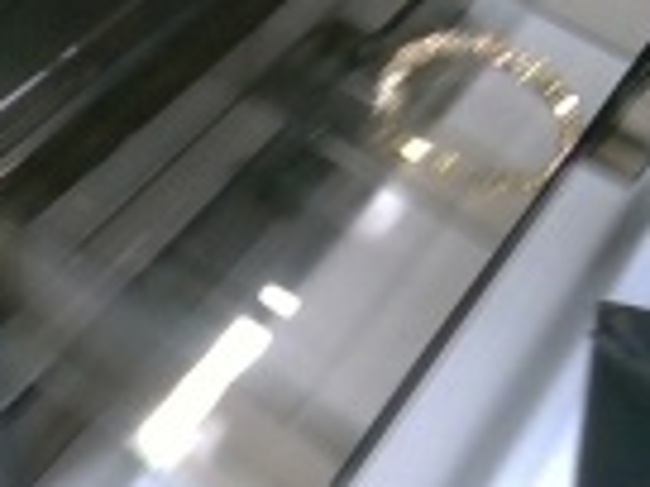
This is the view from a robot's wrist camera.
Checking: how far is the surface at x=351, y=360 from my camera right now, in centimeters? 27.1 cm.
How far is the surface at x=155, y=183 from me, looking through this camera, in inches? 8.3 in.
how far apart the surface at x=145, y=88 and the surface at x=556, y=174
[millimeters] 77 mm.
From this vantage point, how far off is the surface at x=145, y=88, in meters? 0.186 m.
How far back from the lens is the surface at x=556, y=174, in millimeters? 199 mm.
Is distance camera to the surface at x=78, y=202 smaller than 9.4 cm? No.
